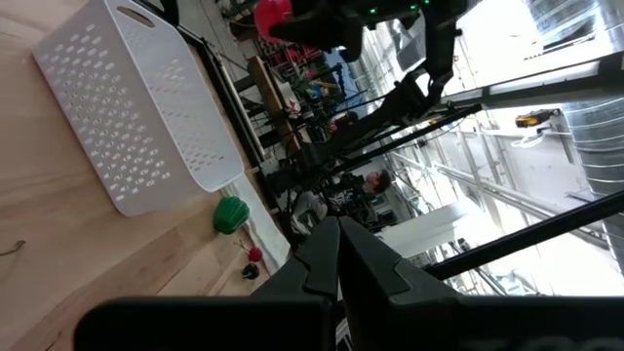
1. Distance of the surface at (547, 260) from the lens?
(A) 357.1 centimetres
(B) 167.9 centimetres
A
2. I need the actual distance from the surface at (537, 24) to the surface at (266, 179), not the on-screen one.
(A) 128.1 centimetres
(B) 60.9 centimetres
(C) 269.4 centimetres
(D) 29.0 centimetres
C
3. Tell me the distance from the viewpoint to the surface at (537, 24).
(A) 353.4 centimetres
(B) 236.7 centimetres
B
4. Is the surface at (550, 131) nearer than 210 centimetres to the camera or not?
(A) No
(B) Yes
A
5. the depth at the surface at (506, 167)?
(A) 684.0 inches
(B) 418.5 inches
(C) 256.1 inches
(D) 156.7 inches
D
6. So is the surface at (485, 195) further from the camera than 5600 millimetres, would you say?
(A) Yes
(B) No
B
